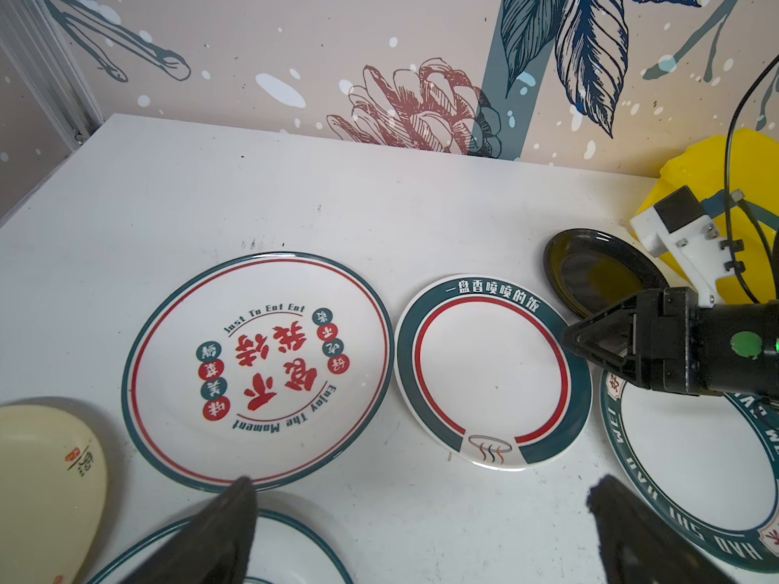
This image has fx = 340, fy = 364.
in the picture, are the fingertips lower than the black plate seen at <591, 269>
Yes.
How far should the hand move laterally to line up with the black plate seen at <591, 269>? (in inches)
8 in to the right.
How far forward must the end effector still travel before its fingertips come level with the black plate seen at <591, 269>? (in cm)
About 32 cm, forward only.
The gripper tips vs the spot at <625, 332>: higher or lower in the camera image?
The gripper tips are lower in the camera image.
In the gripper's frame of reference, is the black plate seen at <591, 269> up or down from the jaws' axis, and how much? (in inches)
It's 3 in down.
